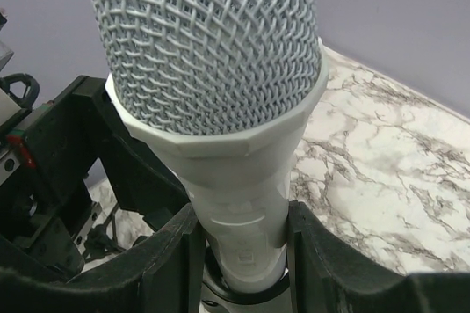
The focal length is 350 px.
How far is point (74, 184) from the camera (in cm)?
19.9
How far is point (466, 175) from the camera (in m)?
0.529
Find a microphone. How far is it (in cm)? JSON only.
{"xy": [217, 82], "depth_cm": 6.6}
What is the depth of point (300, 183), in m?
0.581
